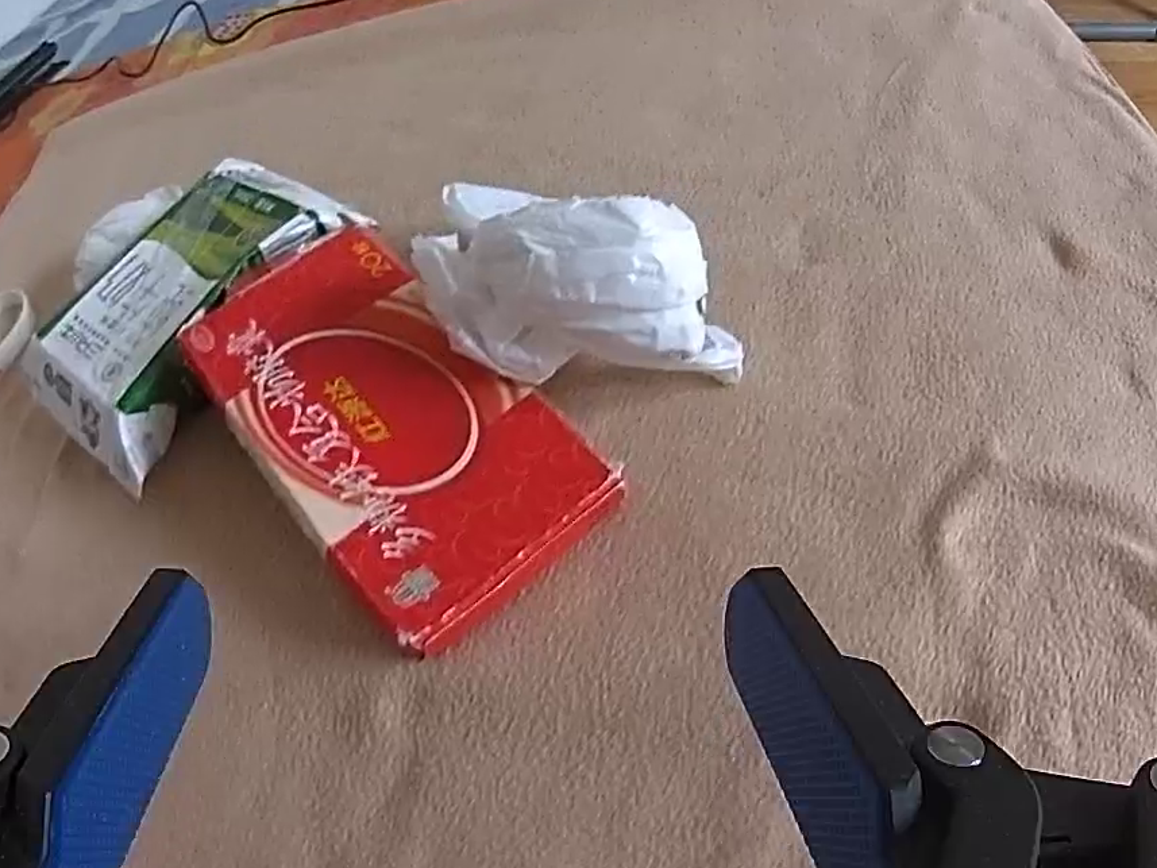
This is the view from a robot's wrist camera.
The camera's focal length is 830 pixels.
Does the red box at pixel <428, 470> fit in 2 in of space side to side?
No.
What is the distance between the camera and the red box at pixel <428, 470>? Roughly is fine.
Approximately 9 in.
